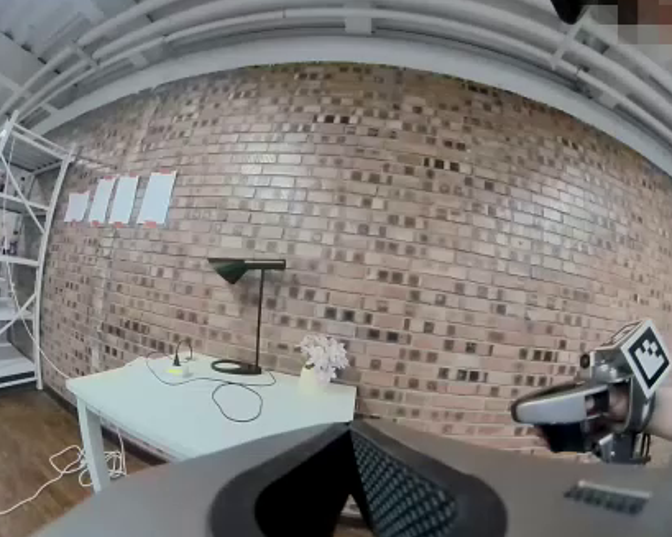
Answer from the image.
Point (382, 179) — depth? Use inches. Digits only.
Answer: 41.4
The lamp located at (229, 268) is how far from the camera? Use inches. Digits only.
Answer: 36.5
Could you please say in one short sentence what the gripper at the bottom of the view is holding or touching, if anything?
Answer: The gripper does not appear to be holding or touching anything.
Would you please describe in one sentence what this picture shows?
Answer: A wide-angle view from a gripper shows a room with a brick wall, a white table holding a dark lamp and a vase of pale flowers, sheets of paper taped to the wall, and another gripper-like device with a black-and-white marker on the right.
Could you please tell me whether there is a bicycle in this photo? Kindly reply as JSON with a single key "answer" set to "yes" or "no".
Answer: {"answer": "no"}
